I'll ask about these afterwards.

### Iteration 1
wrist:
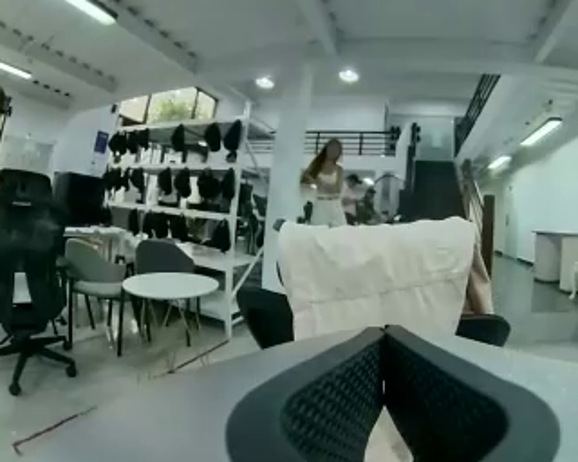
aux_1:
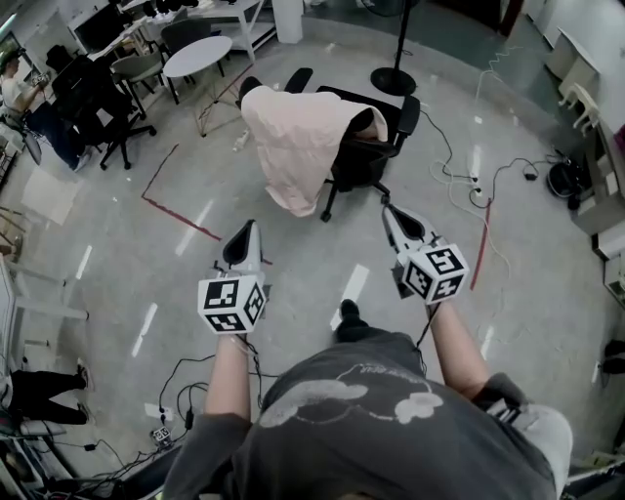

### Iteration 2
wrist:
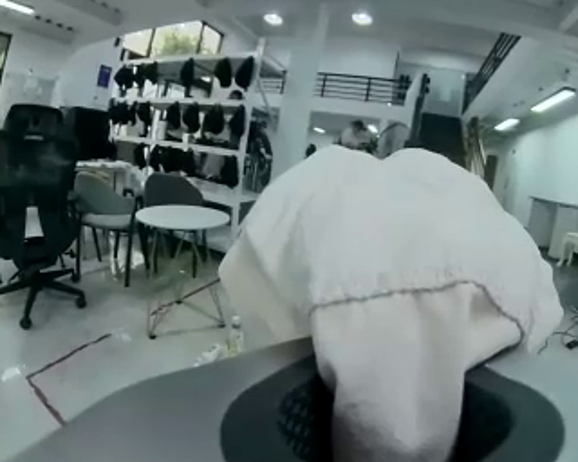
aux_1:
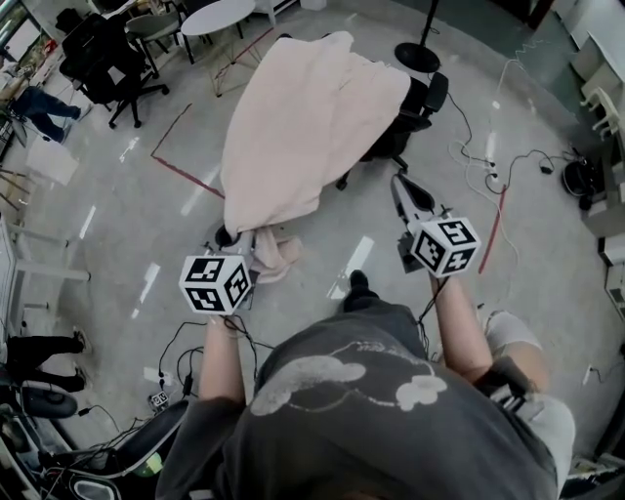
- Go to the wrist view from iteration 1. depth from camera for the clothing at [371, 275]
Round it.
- Maybe 0.3 metres.
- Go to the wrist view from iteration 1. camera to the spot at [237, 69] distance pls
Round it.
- I'd say 2.9 metres.
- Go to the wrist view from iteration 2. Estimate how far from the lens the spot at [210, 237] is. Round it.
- 2.6 metres from the camera.
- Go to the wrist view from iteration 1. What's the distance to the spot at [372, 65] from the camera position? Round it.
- I'd say 2.3 metres.
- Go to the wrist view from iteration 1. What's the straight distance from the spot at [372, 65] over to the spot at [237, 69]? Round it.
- approx 1.6 metres
